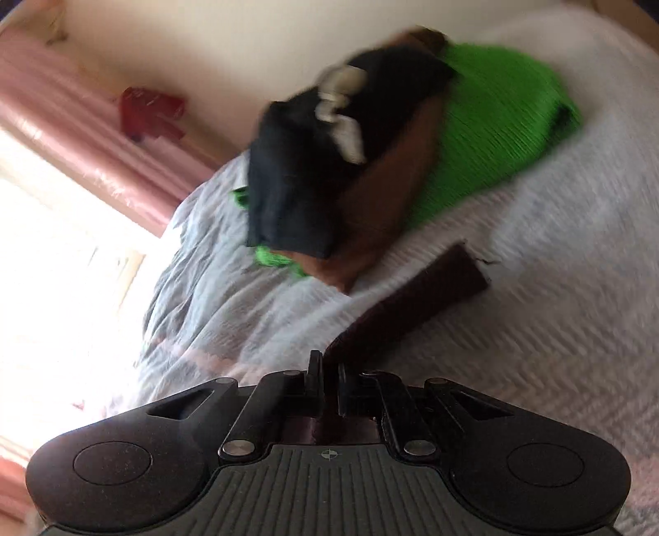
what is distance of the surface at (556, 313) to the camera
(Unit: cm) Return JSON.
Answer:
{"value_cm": 10.9}
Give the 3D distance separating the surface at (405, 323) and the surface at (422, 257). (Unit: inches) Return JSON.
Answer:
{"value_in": 2.0}
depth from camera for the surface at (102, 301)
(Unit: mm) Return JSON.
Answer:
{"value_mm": 1965}
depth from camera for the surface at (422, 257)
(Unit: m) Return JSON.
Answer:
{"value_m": 0.181}
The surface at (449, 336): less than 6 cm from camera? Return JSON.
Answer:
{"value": false}
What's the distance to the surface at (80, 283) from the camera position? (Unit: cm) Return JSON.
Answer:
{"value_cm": 182.0}
